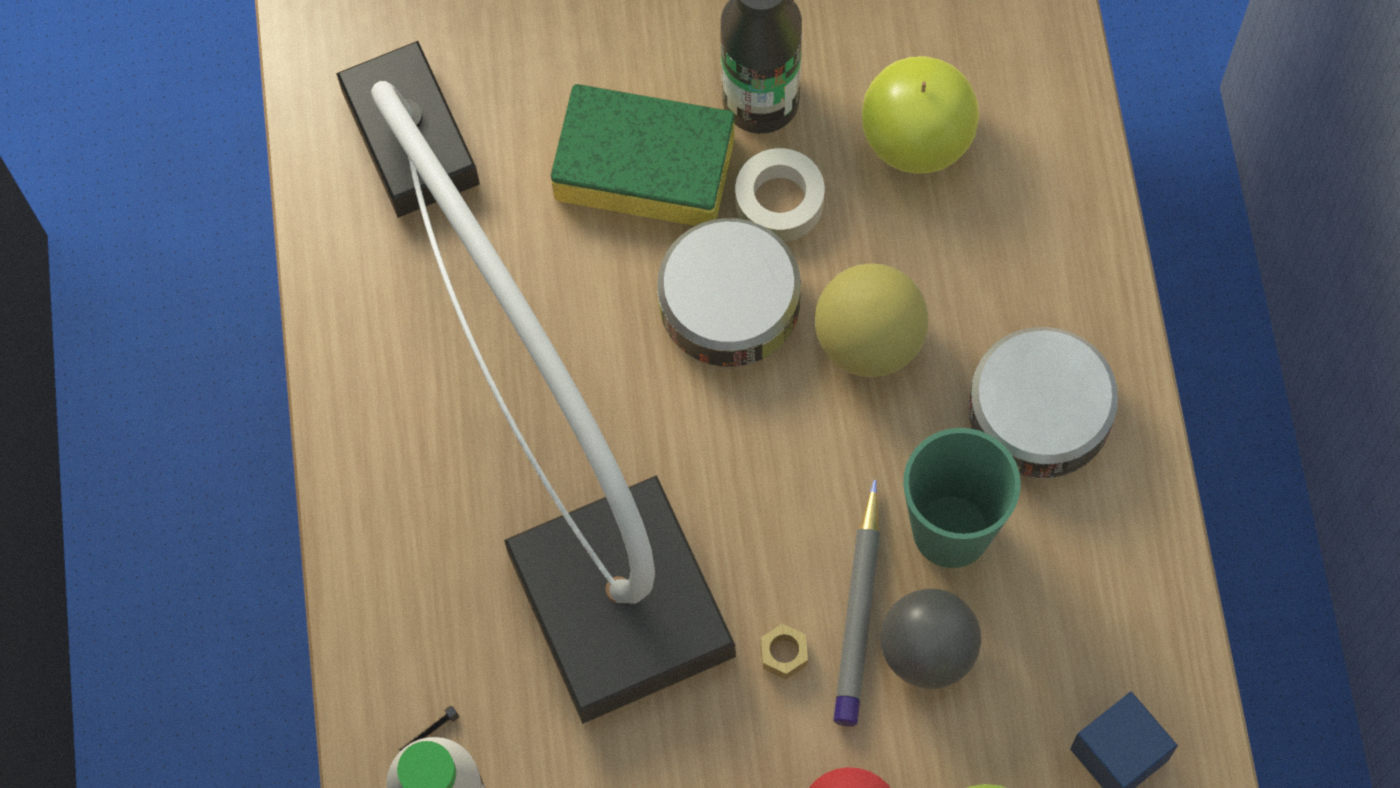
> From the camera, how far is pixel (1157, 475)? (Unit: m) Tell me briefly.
Maybe 1.6 metres.
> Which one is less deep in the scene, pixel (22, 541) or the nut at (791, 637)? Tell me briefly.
Closer: the nut at (791, 637)
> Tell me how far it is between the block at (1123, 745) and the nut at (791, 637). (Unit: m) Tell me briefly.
Approximately 0.2 metres.
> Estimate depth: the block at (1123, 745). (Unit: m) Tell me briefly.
Roughly 1.5 metres.
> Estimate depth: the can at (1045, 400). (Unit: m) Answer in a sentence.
It's 1.6 metres away.
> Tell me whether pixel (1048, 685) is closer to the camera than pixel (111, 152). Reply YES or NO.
YES
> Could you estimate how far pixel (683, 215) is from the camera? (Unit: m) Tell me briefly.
Looks like 1.7 metres.
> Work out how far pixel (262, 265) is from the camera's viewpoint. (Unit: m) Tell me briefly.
Maybe 2.4 metres.
